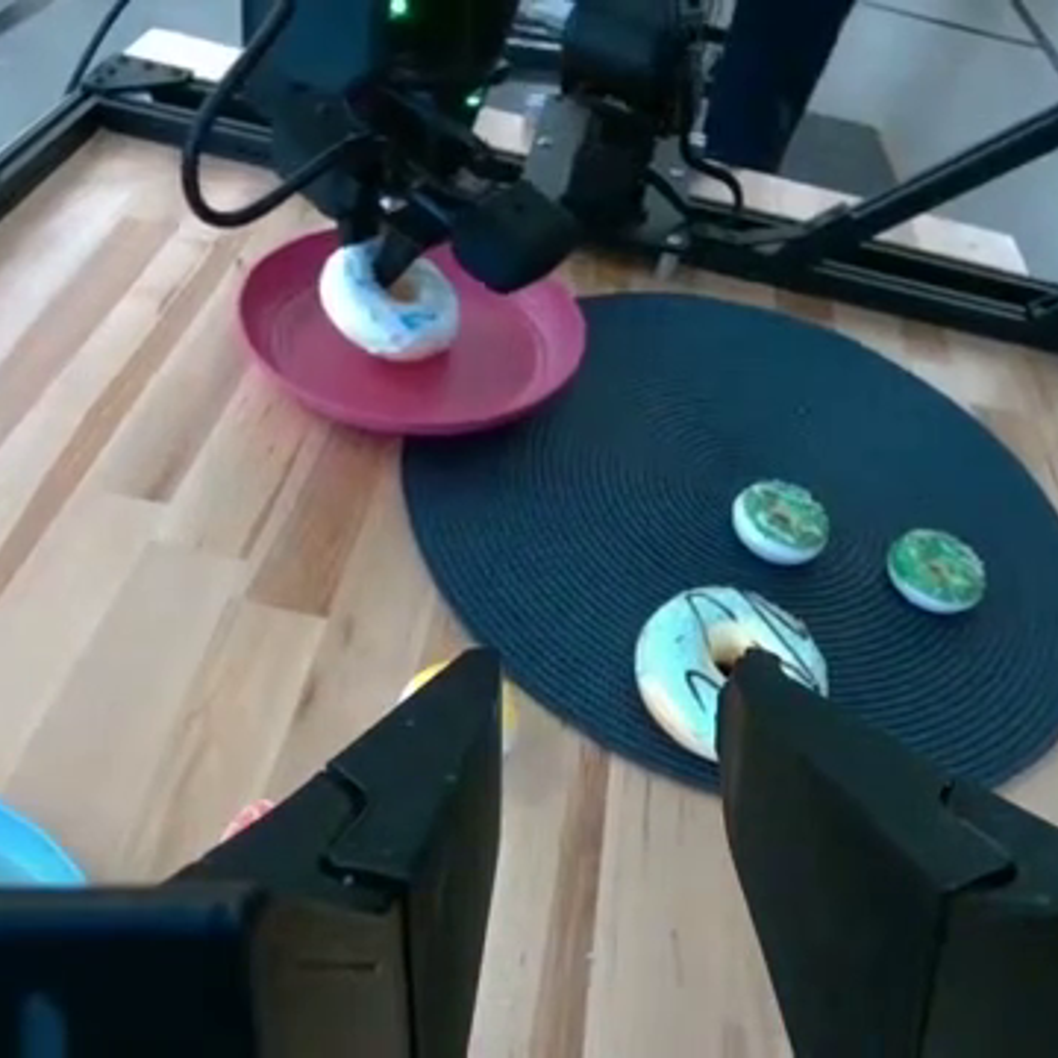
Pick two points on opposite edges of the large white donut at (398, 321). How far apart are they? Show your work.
Real size ~ 7.7 cm
Edge pixels: (321, 281), (458, 327)
Apparent size = sqrt((458 - 321)**2 + (327 - 281)**2) = 145 px
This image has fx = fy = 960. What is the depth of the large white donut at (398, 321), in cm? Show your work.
Depth = focal length * real size / apparent size = 960 * 7.7 / 145 = 51.0 cm
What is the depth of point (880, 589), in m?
0.494
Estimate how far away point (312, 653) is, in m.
0.409
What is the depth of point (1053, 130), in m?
0.595
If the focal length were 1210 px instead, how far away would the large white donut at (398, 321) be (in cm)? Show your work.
Depth = focal length * real size / apparent size = 1210 * 7.7 / 145 = 64.3 cm
